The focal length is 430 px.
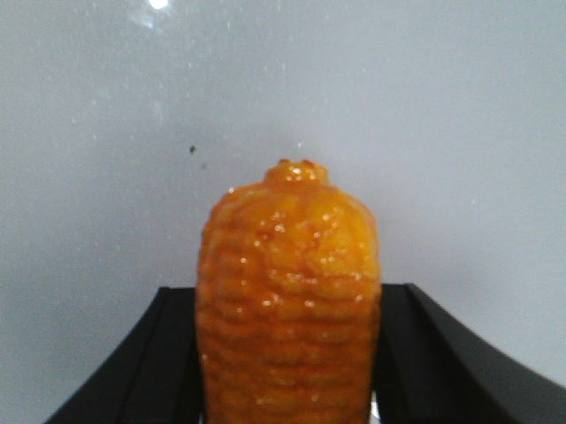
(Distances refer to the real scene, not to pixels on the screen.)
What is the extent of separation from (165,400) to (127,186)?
83mm

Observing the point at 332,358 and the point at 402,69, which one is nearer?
the point at 332,358

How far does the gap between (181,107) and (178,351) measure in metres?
0.084

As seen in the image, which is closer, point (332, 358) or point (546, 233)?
point (332, 358)

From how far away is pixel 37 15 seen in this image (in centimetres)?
14.4

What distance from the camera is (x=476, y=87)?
14.6 centimetres

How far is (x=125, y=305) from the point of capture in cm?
14.0

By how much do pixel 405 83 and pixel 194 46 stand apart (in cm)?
7.1

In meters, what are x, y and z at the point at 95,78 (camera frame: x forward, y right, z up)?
(0.143, -0.060, 0.040)

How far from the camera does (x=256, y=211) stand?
88 millimetres

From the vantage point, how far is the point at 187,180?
142 mm

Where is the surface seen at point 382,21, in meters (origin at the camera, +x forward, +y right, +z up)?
(0.147, 0.034, 0.060)

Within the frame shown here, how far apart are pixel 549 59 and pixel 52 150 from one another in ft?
0.548

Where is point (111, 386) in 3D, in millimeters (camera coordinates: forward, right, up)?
(76, -29, -32)

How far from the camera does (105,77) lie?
0.144m

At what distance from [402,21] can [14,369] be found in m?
0.169

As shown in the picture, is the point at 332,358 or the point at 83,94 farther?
the point at 83,94

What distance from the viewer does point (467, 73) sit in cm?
14.7

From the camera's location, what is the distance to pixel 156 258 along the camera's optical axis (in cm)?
14.1

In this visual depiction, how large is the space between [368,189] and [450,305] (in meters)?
0.046

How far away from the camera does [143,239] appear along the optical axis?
141mm
